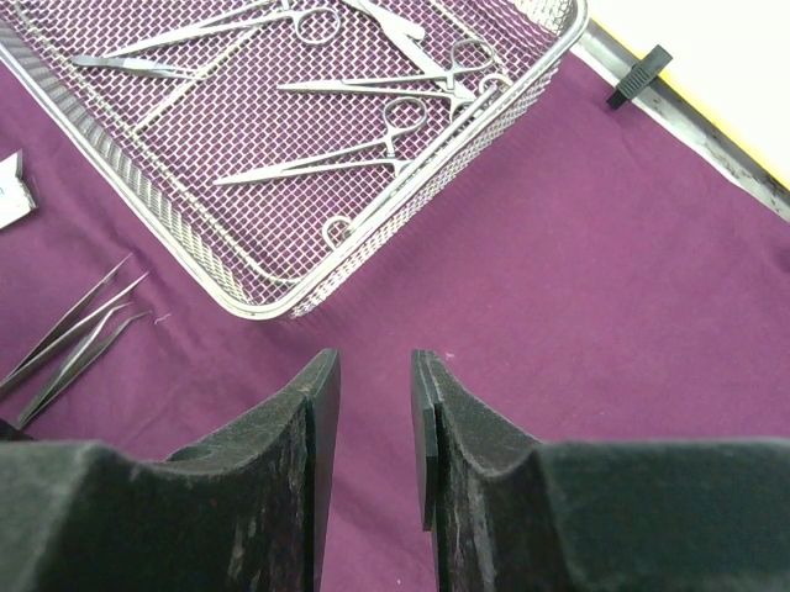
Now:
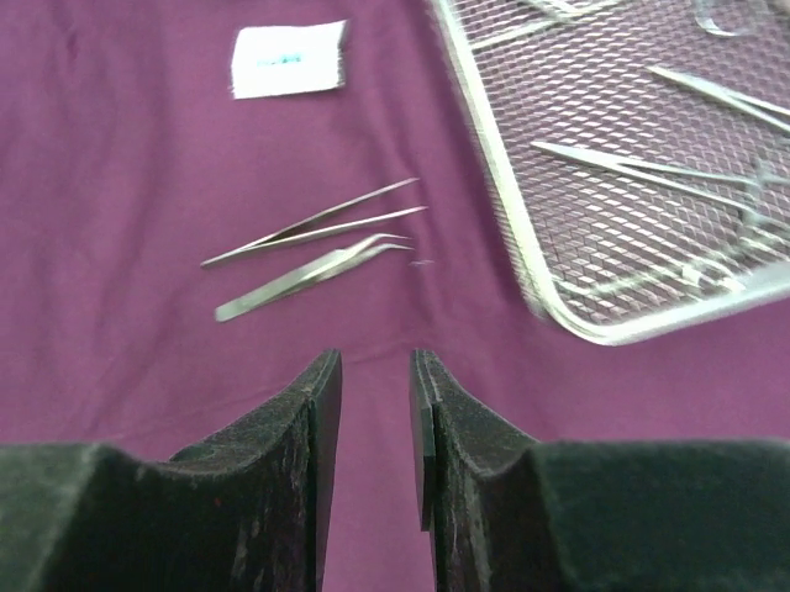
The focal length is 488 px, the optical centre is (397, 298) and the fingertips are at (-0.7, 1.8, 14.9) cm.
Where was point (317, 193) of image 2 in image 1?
[57, 302]
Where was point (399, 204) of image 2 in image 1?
[128, 278]
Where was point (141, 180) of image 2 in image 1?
out of view
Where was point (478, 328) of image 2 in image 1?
[229, 348]
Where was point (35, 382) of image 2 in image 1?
out of view
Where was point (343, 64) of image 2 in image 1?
[28, 189]
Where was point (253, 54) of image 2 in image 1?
out of view
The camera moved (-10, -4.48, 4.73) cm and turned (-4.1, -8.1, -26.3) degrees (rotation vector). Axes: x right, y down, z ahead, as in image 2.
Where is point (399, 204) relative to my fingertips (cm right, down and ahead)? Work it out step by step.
Match in image 1: (128, 278)
Lens distortion: small
With the camera's turn undone = (128, 278) rotated by (4.1, 8.1, 26.3) degrees = (249, 149)
Shift in x = 249 - 399 = -150 px
Pixels from centre = 249 - 397 = -148 px
Depth = (focal length · move right - pixels from centre · move ahead) / shift = (488 · (-10) - (-148) · 4.73) / (-150) = (-4880 - (-700.04)) / (-150) = -4179.96 / (-150) = 27.9 cm
Right of the camera = (x - centre x) · depth / focal length = (399 - 397) · 27.9 / 488 = 0.1 cm
Down from the camera = (y - centre y) · depth / focal length = (204 - 298) · 27.9 / 488 = -5.4 cm
From the fingertips = (right, down, depth) - fingertips = (0.1, -5.4, 27.9) - (-0.7, 1.8, 14.9) = (0.8, -7.2, 13.0) cm
Would the fingertips close on that exact spot? no
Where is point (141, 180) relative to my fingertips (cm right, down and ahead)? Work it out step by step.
Match in image 1: out of view, so can't triangulate
Depth ≈ 29.2 cm
Right of the camera ≈ -15.5 cm
Down from the camera ≈ -7.1 cm
From the fingertips = (right, down, depth) - fingertips = (-15.5, -7.1, 29.2) - (-0.7, 1.8, 14.9) = (-14.8, -8.9, 14.3) cm
Would the fingertips close on that exact spot? no
